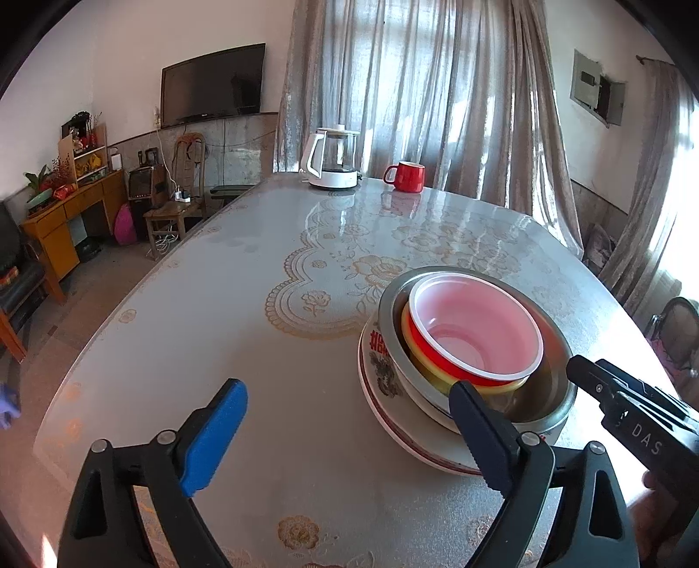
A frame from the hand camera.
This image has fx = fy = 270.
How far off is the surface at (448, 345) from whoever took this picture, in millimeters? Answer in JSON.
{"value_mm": 221}
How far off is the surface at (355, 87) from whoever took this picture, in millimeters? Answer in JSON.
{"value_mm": 1344}
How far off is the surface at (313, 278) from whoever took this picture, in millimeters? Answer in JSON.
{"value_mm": 327}
